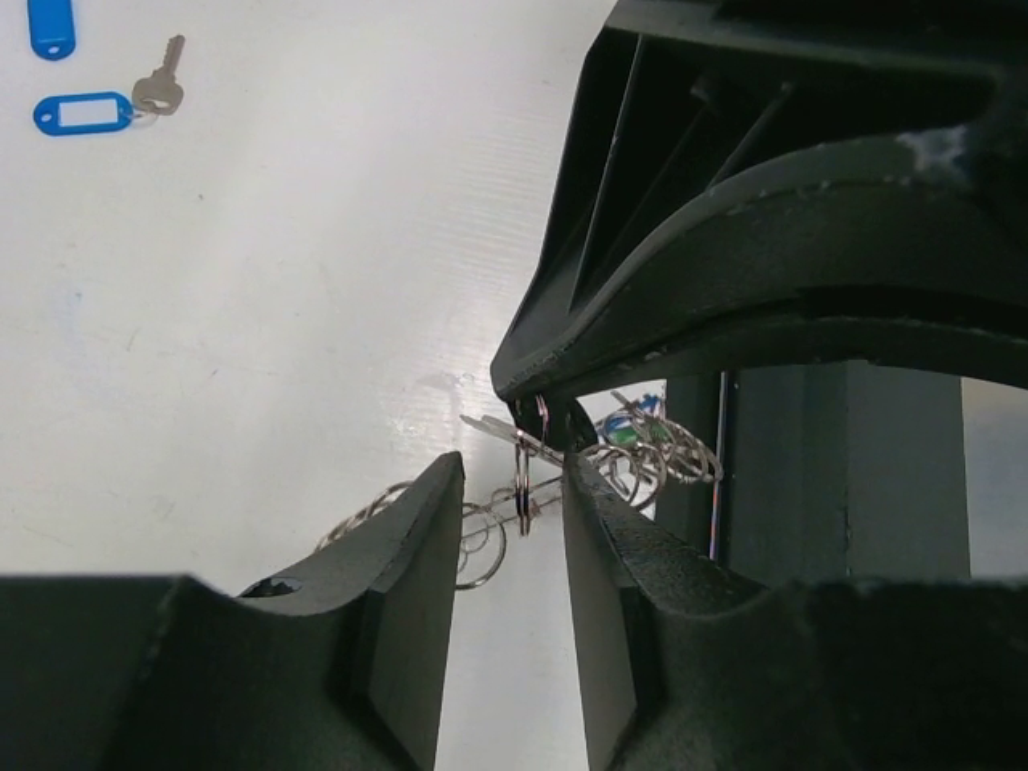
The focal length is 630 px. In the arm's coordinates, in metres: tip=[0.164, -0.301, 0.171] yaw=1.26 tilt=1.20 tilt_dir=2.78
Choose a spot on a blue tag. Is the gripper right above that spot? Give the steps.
Blue tag: pixel (105, 111)
Going straight down, the gripper lands at: (474, 534)
Gap right in the picture ≈ -0.205 m
Gap up in the picture ≈ 0.220 m
Picture right, in the arm's axes = (cos(yaw), sin(yaw)) = (cos(1.26), sin(1.26)) = (0.306, 0.952)
Picture up, in the arm's axes = (-sin(yaw), cos(yaw)) = (-0.952, 0.306)
Move = gap right * picture right + gap up * picture up = -0.205 * (0.306, 0.952) + 0.220 * (-0.952, 0.306) = (-0.272, -0.128) m
Target = tip + move = (0.164, -0.301) + (-0.272, -0.128) = (-0.108, -0.429) m
Length of the move = sqrt((-0.272)^2 + (-0.128)^2) = 0.301 m
Lined up (within 0.02 m)? 0.301 >= 0.02, so no
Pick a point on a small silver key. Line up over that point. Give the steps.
Small silver key: pixel (158, 95)
Going straight down, the gripper lands at: (474, 534)
Gap right in the picture ≈ -0.180 m
Gap up in the picture ≈ 0.233 m
Picture right, in the arm's axes = (cos(yaw), sin(yaw)) = (cos(1.26), sin(1.26)) = (0.306, 0.952)
Picture up, in the arm's axes = (-sin(yaw), cos(yaw)) = (-0.952, 0.306)
Move = gap right * picture right + gap up * picture up = -0.180 * (0.306, 0.952) + 0.233 * (-0.952, 0.306) = (-0.277, -0.100) m
Target = tip + move = (0.164, -0.301) + (-0.277, -0.100) = (-0.113, -0.401) m
Length of the move = sqrt((-0.277)^2 + (-0.100)^2) = 0.294 m
Lined up before the move (within 0.02 m)? 0.294 >= 0.02, so no
